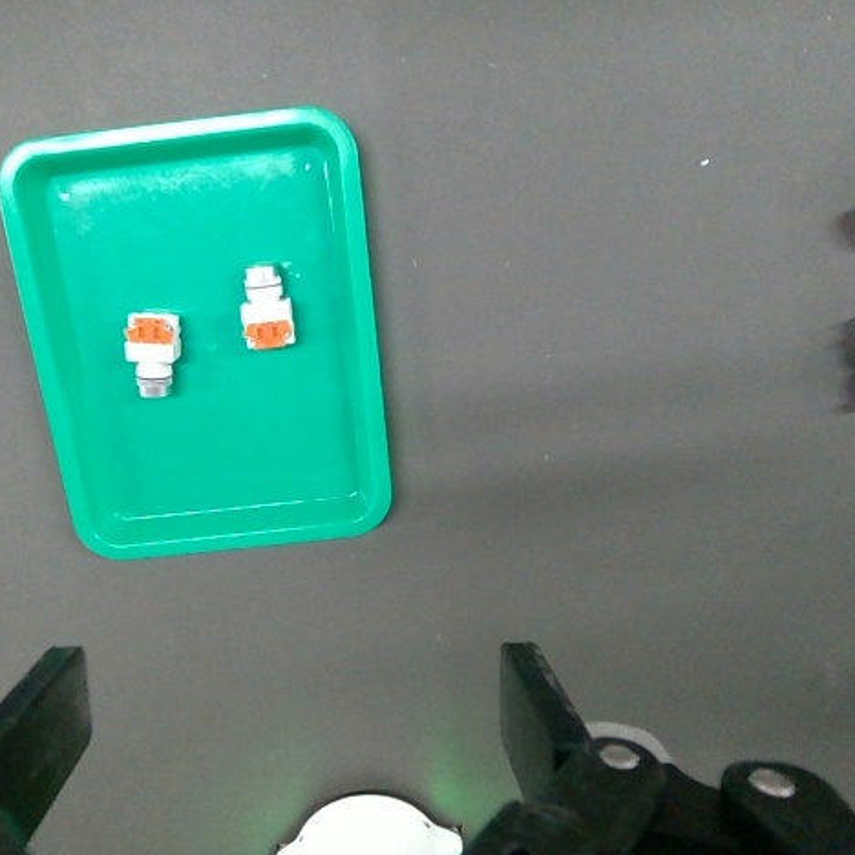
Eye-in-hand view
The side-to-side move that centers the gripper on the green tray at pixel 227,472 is 9 centimeters to the left.
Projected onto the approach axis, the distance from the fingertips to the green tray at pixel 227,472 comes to 43 centimeters.
